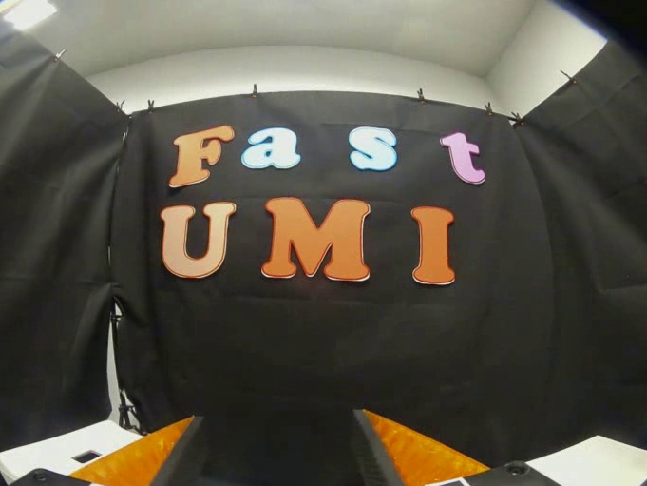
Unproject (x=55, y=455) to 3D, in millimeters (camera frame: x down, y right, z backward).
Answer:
(451, -519, -287)

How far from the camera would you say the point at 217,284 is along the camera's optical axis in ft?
3.602

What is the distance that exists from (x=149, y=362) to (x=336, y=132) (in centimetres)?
140.3

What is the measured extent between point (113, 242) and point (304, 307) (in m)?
0.919

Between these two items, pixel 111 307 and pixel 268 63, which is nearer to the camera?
pixel 111 307

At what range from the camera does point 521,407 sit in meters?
0.923

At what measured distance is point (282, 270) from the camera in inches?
42.84

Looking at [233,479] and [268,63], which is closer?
[233,479]

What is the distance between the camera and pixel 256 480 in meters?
0.926

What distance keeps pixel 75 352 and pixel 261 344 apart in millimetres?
784

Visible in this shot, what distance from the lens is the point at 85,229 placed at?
3.370 ft

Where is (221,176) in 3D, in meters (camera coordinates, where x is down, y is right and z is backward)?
(-0.324, -0.402, -1.206)

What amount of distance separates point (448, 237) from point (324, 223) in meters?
0.471

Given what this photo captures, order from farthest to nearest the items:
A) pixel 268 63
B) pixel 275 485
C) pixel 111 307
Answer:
pixel 268 63, pixel 111 307, pixel 275 485

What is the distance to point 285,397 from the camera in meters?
0.990

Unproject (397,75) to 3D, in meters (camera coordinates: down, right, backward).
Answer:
(-0.999, 0.404, -1.354)

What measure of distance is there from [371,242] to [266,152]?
0.585 meters

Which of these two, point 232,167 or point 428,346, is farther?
point 232,167

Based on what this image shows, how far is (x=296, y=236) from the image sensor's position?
3.653 ft

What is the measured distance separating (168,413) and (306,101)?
1.726 meters

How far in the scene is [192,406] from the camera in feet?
3.354

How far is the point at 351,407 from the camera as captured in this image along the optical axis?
3.175 ft

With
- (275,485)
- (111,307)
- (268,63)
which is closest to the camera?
(275,485)
